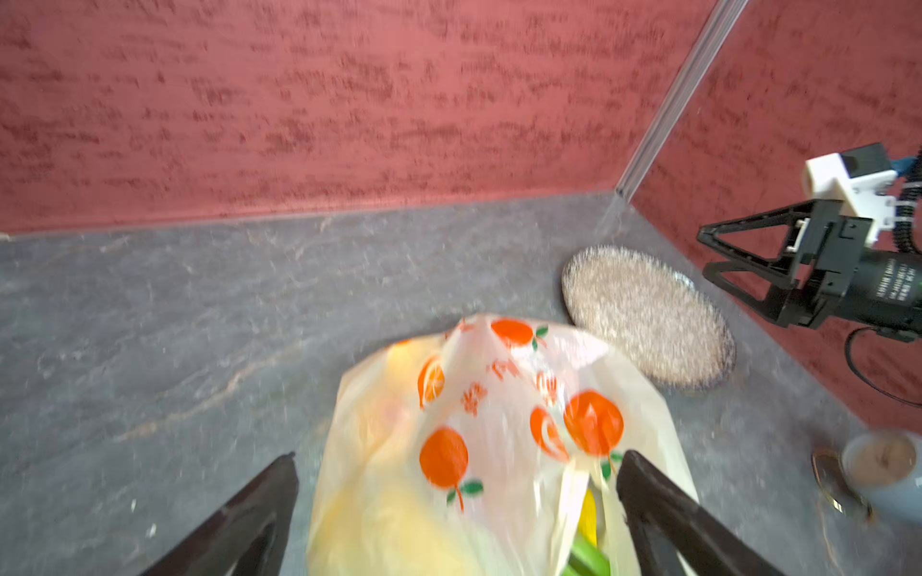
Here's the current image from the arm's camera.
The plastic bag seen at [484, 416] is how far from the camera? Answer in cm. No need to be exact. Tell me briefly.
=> Approximately 26cm.
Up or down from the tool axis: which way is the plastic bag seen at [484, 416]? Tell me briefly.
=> Go down.
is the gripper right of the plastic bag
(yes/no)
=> no
